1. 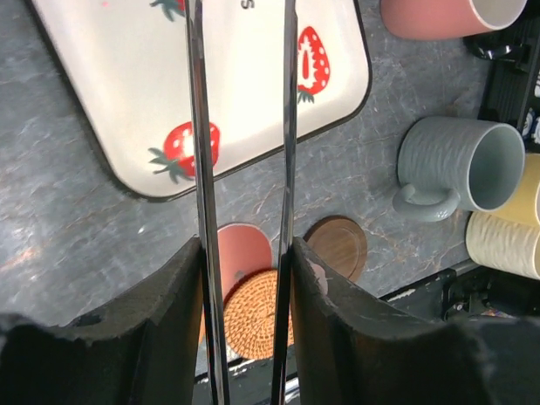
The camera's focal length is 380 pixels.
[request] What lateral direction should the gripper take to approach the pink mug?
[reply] right
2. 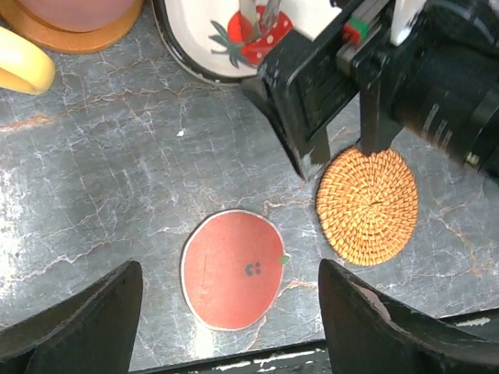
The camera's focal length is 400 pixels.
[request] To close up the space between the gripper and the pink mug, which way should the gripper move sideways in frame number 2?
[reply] left
